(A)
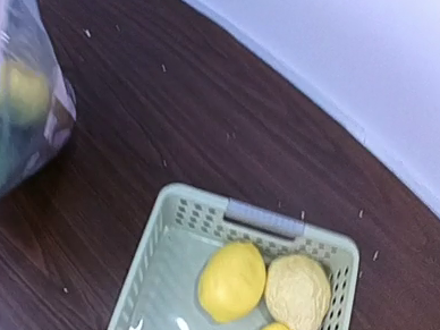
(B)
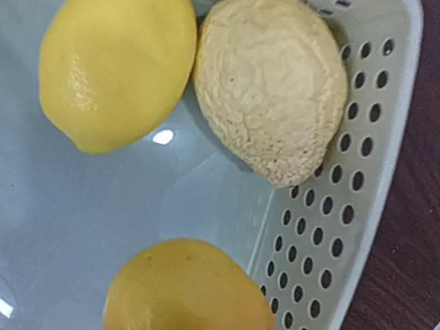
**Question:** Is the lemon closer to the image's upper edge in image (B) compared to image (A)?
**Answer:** Yes.

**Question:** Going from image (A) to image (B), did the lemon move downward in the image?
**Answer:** No.

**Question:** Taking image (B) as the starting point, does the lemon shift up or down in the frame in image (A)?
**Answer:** Down.

